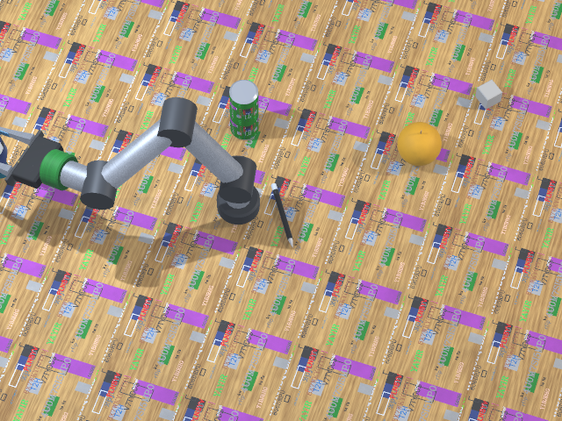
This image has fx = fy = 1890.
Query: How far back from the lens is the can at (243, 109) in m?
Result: 3.44
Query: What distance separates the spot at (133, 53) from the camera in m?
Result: 3.63
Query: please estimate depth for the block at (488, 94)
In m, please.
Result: 3.55
